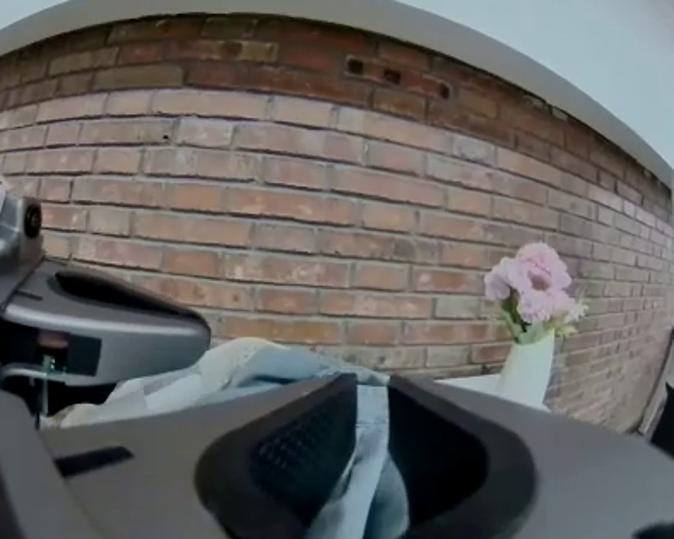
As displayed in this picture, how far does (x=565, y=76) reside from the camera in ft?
1.031

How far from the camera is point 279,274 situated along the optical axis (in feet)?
1.563

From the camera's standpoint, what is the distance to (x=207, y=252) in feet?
1.500

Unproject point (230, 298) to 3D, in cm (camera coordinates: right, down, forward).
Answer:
(-20.0, 5.5, 47.6)

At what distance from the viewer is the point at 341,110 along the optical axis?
16.93 inches

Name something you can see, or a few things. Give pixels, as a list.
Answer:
- garment (211, 375)

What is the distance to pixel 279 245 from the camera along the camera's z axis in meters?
0.466

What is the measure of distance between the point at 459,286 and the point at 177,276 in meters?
0.566

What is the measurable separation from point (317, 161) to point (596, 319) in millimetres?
975

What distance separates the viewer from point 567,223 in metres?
0.520

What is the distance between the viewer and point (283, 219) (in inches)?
18.16

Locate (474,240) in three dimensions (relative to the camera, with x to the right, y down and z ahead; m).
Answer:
(0.294, -0.061, 0.500)

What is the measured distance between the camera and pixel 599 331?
60.8 cm

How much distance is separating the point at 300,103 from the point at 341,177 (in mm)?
158

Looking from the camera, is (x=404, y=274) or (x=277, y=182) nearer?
(x=277, y=182)

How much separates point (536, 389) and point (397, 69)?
2.005ft

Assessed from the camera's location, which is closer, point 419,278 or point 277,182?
point 277,182
